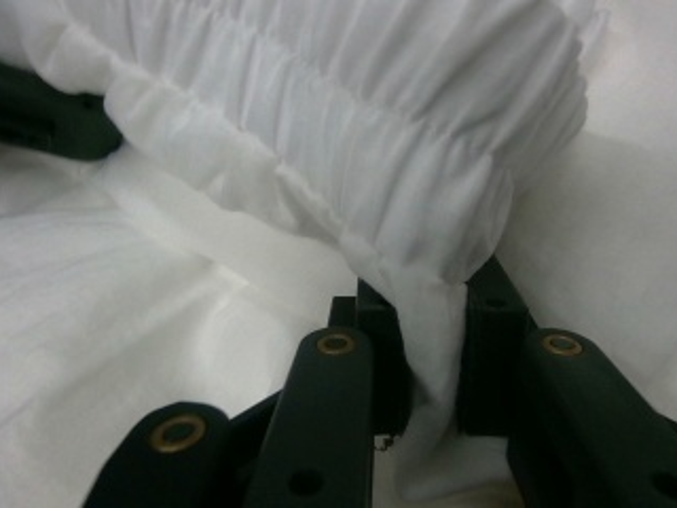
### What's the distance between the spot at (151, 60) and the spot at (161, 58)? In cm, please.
0.4 centimeters

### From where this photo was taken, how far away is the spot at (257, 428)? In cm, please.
6.6 centimeters

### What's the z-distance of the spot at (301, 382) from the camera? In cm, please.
6.4 centimeters

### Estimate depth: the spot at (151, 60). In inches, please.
4.5 inches

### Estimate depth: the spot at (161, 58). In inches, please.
4.4 inches

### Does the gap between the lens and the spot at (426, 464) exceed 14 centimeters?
No

